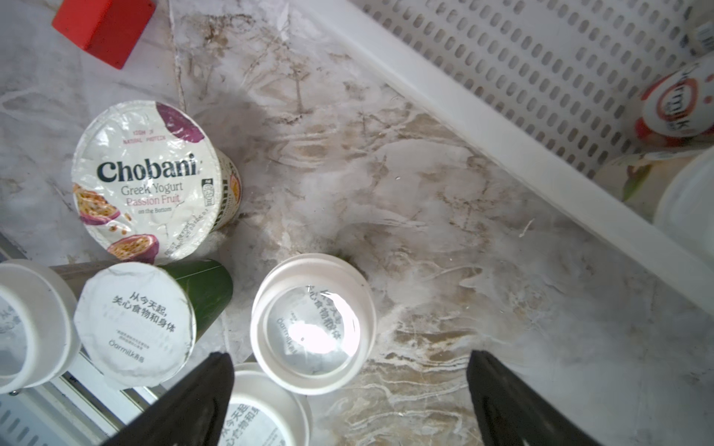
If the yogurt cup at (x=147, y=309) switched sides relative to the gripper, would it end up on the camera's left?
[1] yes
[2] no
Answer: [2] no
Should the operator aim the camera further left or right to frame the Chobani tub at (x=157, y=186) in the middle?
[1] left
[2] right
Answer: [1] left
With the camera turning leftward, would whatever is at the centre of the current view leave the shot later or earlier than the yogurt cup?
[1] earlier
[2] later
Answer: [1] earlier
